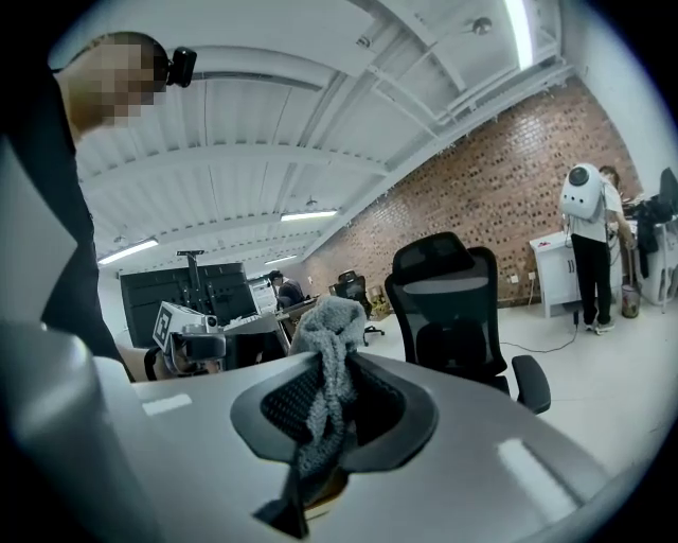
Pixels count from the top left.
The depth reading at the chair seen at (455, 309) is 0.59 m.
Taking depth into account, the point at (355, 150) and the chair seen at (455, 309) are 2.51 m apart.
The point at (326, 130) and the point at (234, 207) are 1.93 m apart.
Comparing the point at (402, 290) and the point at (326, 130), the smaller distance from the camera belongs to the point at (402, 290).
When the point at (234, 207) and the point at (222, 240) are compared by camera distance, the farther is the point at (222, 240).
